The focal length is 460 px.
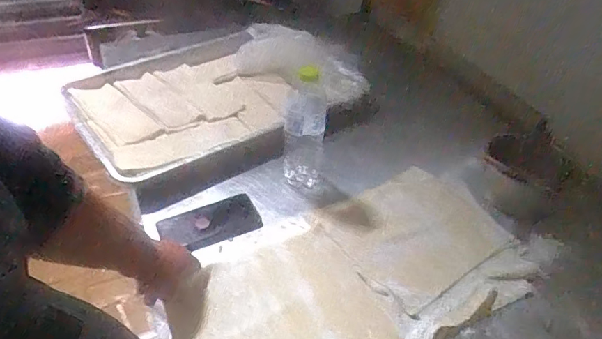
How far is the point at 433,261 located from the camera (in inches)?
29.40

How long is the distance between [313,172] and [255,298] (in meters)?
0.29

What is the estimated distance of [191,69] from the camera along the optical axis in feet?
3.95

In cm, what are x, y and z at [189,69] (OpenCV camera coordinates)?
(-28.6, -25.7, 119.5)

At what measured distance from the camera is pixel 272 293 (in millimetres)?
688

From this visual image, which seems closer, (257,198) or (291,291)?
(291,291)

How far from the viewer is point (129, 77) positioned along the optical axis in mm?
1110

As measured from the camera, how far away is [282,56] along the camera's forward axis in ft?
3.61

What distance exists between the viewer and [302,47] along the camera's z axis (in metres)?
1.06

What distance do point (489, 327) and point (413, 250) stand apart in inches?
6.31

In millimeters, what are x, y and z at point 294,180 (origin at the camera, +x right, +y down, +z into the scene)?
(-13, 21, 887)

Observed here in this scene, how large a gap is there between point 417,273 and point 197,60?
80.3 cm

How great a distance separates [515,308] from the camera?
0.70m

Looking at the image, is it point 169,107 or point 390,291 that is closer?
point 390,291

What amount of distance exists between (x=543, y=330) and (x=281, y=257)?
1.315 feet

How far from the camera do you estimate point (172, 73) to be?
3.809 feet

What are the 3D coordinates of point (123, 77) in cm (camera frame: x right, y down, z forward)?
(-42.7, -22.2, 111.8)

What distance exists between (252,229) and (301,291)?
148 mm

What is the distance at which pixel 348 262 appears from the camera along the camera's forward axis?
2.443ft

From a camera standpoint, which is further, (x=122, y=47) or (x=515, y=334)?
(x=122, y=47)

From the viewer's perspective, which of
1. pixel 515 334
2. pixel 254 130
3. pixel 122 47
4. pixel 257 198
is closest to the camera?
pixel 515 334

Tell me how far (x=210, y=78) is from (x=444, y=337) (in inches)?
34.16

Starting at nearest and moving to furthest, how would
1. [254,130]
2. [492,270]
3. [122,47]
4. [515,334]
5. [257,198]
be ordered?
[515,334]
[492,270]
[257,198]
[254,130]
[122,47]
